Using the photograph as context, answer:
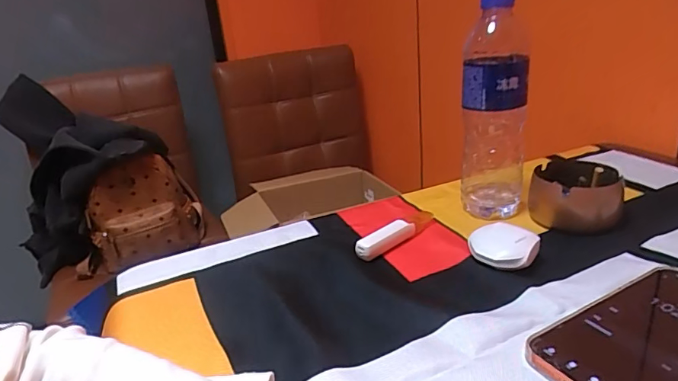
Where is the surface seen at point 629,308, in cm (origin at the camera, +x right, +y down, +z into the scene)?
(21.1, 8.5, 34.8)

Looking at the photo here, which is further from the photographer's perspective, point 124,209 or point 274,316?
point 124,209

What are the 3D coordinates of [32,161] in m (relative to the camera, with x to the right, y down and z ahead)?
(-0.766, -0.071, 1.198)

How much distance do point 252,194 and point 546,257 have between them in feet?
2.629

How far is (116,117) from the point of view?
4.240ft

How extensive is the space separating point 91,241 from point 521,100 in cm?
97.1

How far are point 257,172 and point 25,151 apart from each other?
1.895 ft

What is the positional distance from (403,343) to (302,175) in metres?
0.916

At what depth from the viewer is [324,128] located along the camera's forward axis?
1.381 m

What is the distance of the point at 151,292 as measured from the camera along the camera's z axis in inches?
17.43

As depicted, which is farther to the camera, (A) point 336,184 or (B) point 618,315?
(A) point 336,184

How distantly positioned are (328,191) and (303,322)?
0.837m

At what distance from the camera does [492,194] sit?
1.771ft

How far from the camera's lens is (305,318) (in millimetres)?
382

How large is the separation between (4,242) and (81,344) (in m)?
1.233

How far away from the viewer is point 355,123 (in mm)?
1398

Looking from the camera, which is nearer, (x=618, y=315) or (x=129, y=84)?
(x=618, y=315)

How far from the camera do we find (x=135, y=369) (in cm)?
27.9

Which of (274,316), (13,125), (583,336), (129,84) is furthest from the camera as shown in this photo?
(129,84)

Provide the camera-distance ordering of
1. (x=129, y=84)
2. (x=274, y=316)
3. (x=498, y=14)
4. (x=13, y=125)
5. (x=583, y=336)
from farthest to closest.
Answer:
(x=129, y=84), (x=13, y=125), (x=498, y=14), (x=274, y=316), (x=583, y=336)

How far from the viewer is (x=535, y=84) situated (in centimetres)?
81.9

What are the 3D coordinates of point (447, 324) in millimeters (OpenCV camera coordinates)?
(81, 100, 360)

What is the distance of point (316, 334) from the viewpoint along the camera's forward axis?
0.363 meters
